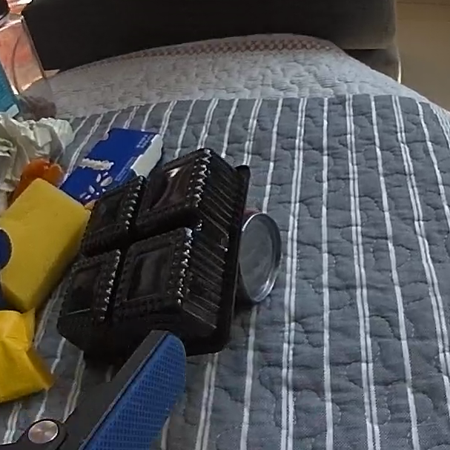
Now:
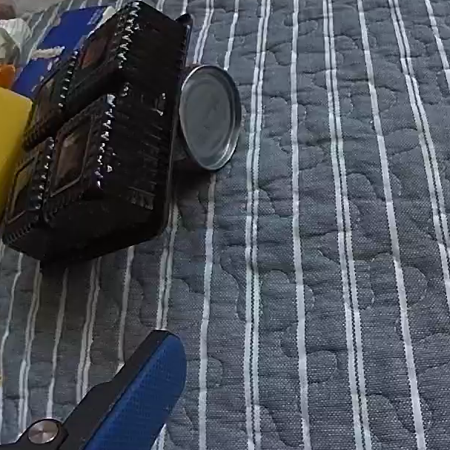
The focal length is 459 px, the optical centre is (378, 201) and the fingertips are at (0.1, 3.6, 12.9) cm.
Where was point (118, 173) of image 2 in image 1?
[191, 295]
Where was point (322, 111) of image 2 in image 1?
[349, 262]
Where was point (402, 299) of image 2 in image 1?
[413, 417]
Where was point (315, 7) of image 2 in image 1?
[342, 168]
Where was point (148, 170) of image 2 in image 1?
[213, 295]
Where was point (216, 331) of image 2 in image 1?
[256, 434]
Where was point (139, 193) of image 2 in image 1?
[205, 313]
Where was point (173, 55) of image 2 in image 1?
[234, 201]
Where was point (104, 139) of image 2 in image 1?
[184, 265]
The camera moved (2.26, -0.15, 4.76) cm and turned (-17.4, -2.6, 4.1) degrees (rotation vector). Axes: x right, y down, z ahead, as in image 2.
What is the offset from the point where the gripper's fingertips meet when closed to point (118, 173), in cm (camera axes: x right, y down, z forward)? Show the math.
Same point in image 1: (191, 295)
Lens distortion: too large to triangulate
Depth ≈ 14.6 cm
Right of the camera ≈ -9.4 cm
Down from the camera ≈ -1.0 cm
From the fingertips = (right, down, depth) - fingertips = (-9.4, -1.0, 14.6) - (0.1, 3.6, 12.9) = (-9.5, -4.6, 1.7) cm
Between the fingers? no
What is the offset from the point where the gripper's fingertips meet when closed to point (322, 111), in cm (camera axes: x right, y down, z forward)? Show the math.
Same point in image 1: (349, 262)
Lens distortion: small
With the camera's turn undone = (349, 262) rotated by (17.4, 2.6, -4.1) degrees = (369, 123)
Parallax in x = 369 - 322 = 47 px
Pixels from centre = 369 - 378 = -9 px
Depth = (focal length × move right - pixels from centre × move ahead) / parallax = (459 × 2.26 - (-9) × 4.76) / 47 = (1037.34 - (-42.84)) / 47 = 1080.18 / 47 = 23.0 cm
Right of the camera = (x - centre x) × depth / focal length = (322 - 378) × 23.0 / 459 = -2.8 cm
Down from the camera = (y - centre y) × depth / focal length = (111 - 201) × 23.0 / 459 = -4.5 cm
From the fingertips = (right, down, depth) - fingertips = (-2.8, -4.5, 23.0) - (0.1, 3.6, 12.9) = (-2.9, -8.1, 10.1) cm
Between the fingers? no
